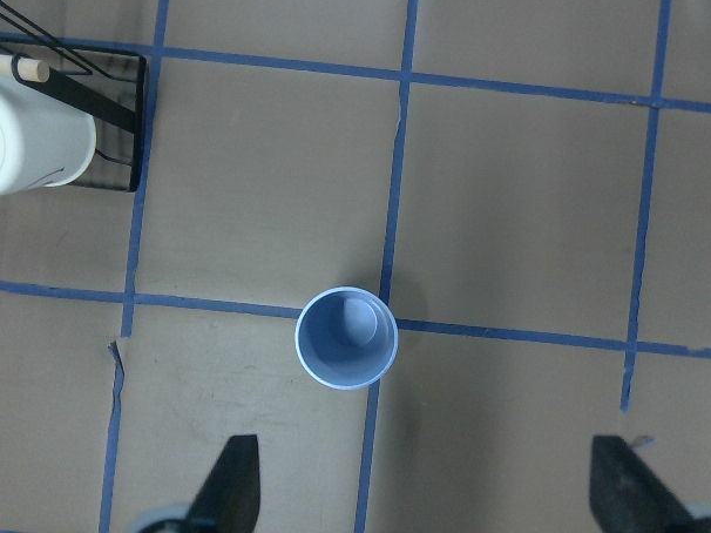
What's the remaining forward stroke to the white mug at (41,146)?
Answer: 9.4 in
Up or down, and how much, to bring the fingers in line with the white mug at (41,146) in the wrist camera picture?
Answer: Up by 4.2 in
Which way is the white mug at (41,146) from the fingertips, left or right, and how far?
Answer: Left by 10.0 in
